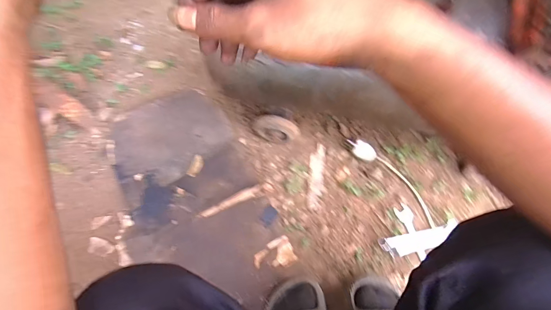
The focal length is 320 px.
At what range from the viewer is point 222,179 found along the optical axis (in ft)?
2.197

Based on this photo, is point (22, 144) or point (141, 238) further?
point (141, 238)

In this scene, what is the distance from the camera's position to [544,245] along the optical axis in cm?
21.2

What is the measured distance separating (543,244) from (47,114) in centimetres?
84.1

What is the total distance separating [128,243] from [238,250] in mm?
214

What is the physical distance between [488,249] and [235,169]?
20.03 inches

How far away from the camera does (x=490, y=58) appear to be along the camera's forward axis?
169 mm

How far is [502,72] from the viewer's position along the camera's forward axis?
0.170m

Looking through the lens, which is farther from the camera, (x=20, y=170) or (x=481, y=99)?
(x=481, y=99)

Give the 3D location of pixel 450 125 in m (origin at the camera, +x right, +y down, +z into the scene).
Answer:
(0.110, -0.019, 0.200)

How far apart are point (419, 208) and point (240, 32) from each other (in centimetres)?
59.5

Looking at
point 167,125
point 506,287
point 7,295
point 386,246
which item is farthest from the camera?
point 167,125

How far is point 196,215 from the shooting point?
25.06 inches

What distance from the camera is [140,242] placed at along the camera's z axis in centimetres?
63.1

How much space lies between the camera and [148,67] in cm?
73.2

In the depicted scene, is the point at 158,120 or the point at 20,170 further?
the point at 158,120

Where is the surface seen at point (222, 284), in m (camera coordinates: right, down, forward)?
(-0.105, 0.255, 0.631)

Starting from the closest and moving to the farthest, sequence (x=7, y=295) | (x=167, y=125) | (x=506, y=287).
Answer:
1. (x=7, y=295)
2. (x=506, y=287)
3. (x=167, y=125)

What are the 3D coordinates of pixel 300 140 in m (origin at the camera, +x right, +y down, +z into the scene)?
(0.055, -0.032, 0.696)

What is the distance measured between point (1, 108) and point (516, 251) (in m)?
0.309

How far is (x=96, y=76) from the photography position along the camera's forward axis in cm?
71.9

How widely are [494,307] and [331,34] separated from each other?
0.233m

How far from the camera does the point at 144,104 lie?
708 mm
